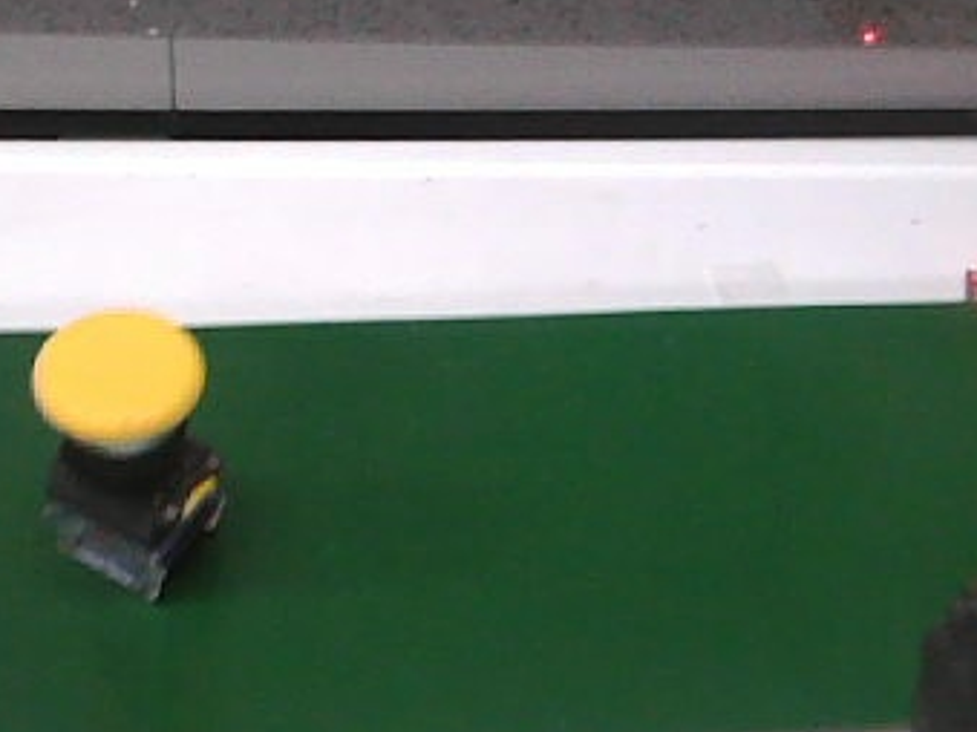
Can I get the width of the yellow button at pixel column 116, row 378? 1.5 inches
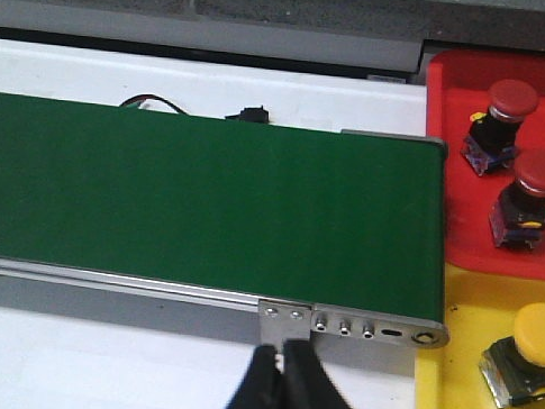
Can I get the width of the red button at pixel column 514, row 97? 1.3 inches
